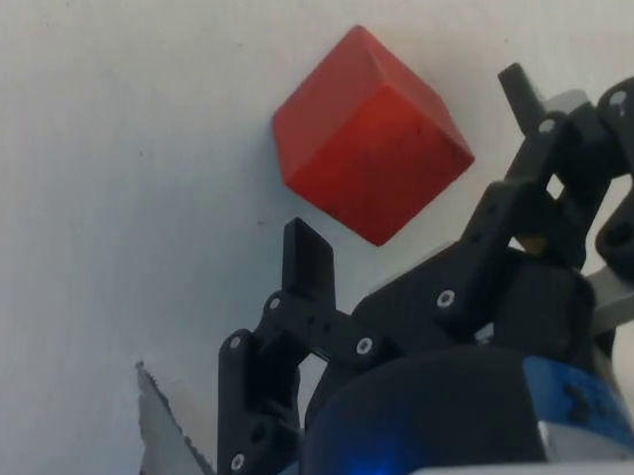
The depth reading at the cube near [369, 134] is 9 inches.
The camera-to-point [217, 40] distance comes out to 10 inches.
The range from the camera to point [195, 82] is 10 inches.
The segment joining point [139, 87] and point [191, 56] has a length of 1 inch.
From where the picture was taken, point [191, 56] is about 10 inches away.
